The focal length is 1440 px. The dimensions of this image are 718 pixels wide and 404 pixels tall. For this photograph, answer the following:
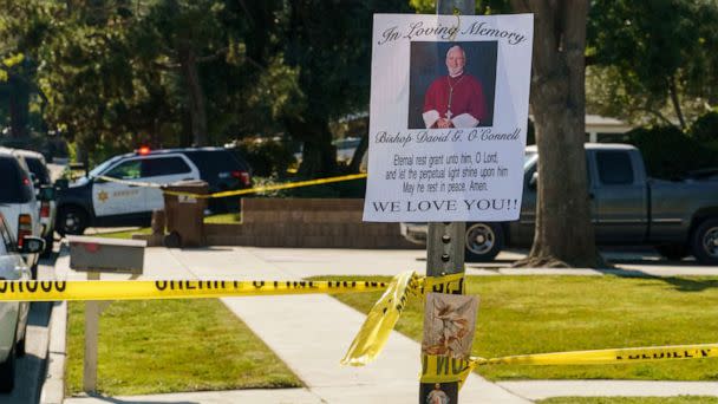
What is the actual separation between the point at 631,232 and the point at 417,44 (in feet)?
53.8

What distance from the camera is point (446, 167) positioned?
652cm

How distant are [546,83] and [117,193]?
12.7m

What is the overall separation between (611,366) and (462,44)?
19.0ft

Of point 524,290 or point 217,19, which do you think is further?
point 217,19

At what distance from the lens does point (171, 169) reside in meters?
30.7

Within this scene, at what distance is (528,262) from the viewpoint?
2064 centimetres

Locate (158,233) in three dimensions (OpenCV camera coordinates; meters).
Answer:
(-3.45, 0.54, 24.83)

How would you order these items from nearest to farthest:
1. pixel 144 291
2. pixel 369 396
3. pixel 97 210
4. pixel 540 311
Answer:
pixel 144 291
pixel 369 396
pixel 540 311
pixel 97 210

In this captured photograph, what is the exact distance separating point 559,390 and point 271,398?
6.95 feet

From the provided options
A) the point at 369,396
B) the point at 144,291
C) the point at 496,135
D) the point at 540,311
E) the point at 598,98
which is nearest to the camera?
the point at 496,135

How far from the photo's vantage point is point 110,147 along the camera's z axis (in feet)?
172

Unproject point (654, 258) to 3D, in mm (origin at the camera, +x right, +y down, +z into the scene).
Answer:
(4906, 930, 23859)

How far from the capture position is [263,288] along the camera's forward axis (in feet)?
26.1

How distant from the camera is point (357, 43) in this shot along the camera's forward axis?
3222 centimetres

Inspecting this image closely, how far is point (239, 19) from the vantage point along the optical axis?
32812 mm

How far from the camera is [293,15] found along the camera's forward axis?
33.0 m

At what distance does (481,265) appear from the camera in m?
21.5

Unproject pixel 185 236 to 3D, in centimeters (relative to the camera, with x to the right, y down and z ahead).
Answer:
(-294, 59, 2445)

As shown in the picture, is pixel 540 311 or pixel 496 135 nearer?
pixel 496 135

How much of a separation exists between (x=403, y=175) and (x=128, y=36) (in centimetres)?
2656

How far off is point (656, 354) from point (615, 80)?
3216cm

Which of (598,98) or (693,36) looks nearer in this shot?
(693,36)
